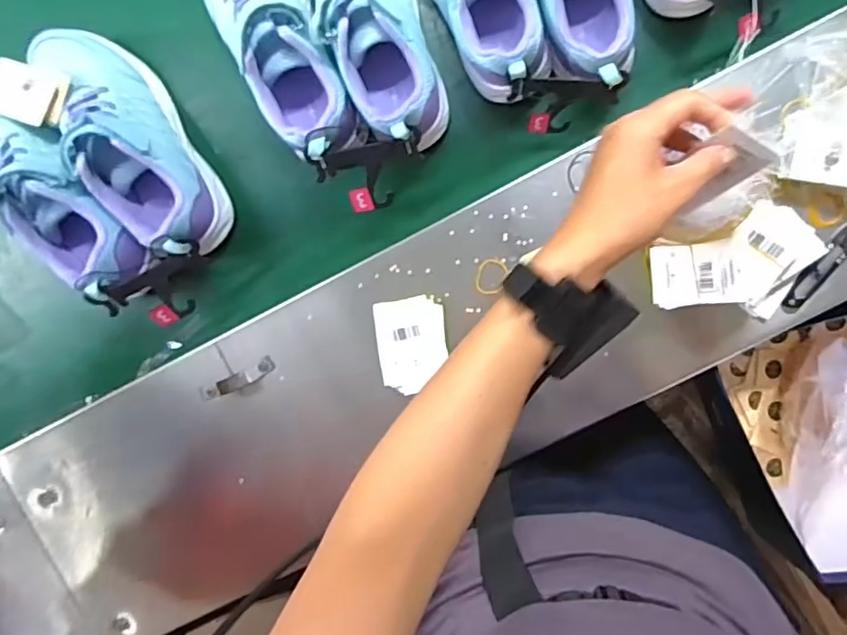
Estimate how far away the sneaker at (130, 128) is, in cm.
52.3
